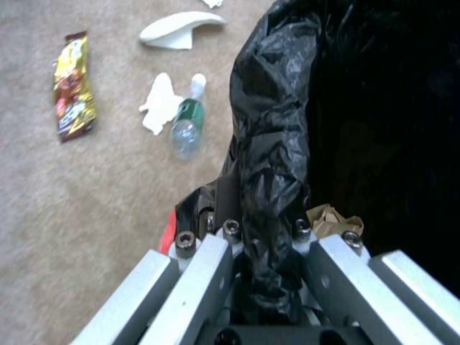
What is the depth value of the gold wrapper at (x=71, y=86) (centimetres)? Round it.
47 cm
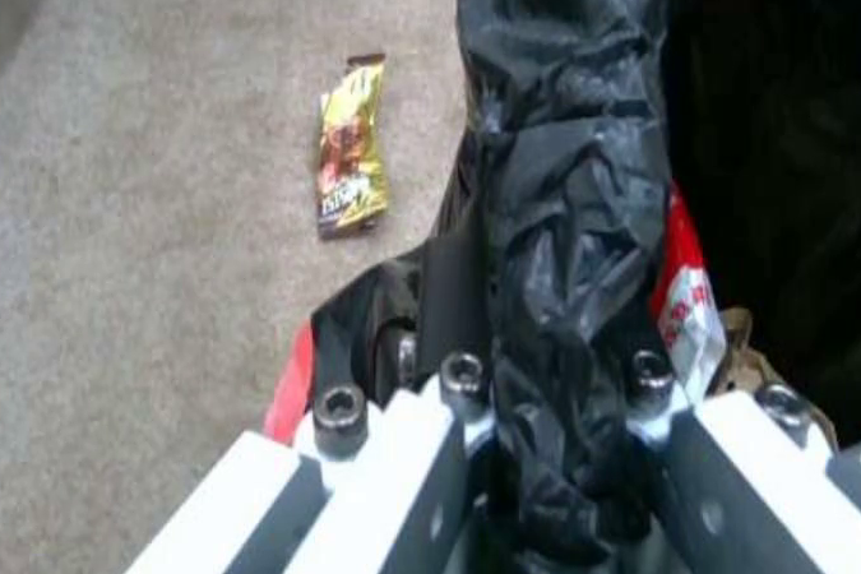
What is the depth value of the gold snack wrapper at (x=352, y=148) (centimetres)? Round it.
68 cm
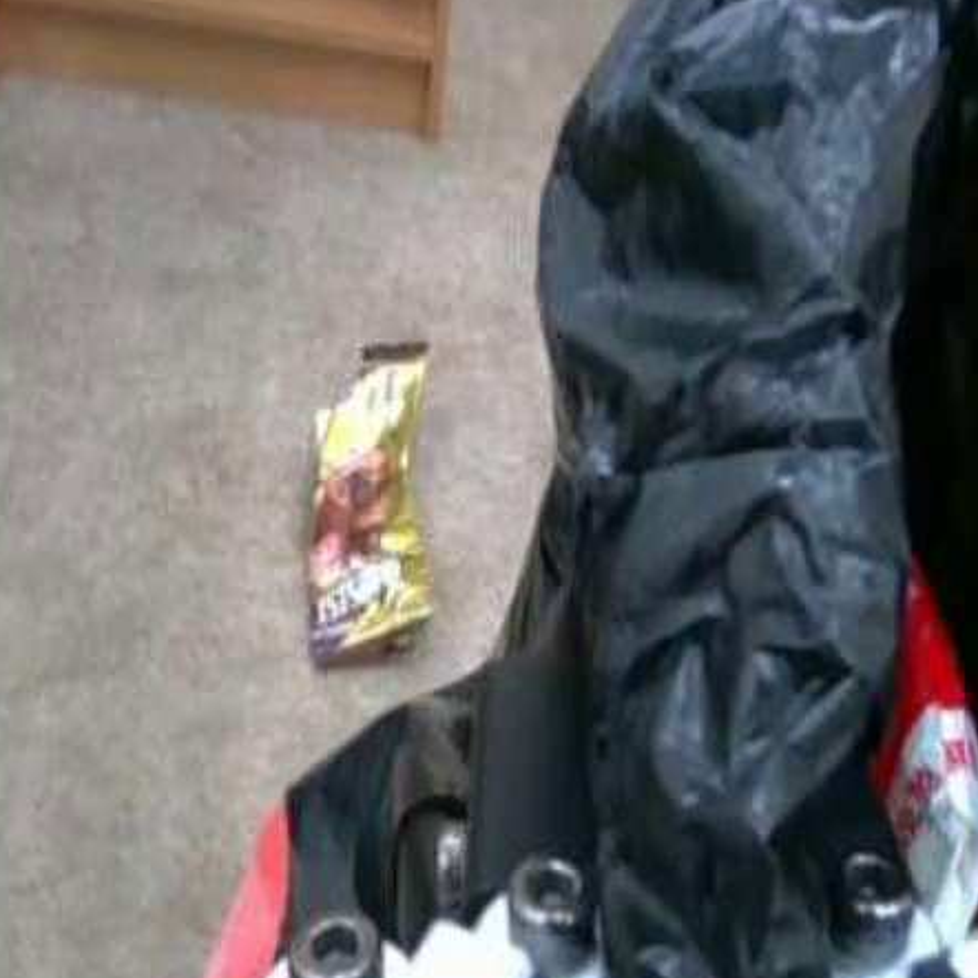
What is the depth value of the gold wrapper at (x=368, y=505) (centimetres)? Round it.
68 cm
